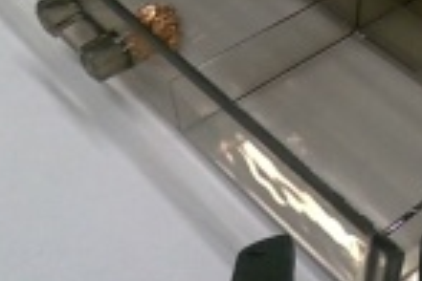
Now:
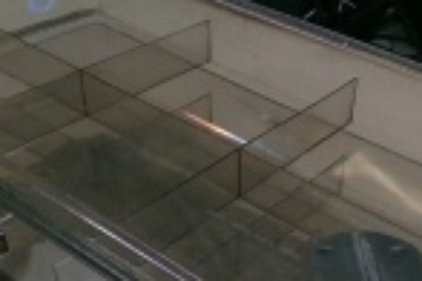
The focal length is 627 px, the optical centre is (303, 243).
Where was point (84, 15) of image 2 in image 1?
out of view
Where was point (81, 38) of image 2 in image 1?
out of view
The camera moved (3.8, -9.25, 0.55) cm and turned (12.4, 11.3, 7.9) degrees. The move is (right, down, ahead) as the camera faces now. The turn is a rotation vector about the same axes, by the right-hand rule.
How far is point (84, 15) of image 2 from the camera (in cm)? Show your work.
In image 1: out of view, so can't triangulate
Depth ~ 27.9 cm
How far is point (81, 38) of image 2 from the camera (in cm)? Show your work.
In image 1: out of view, so can't triangulate
Depth ~ 27.3 cm
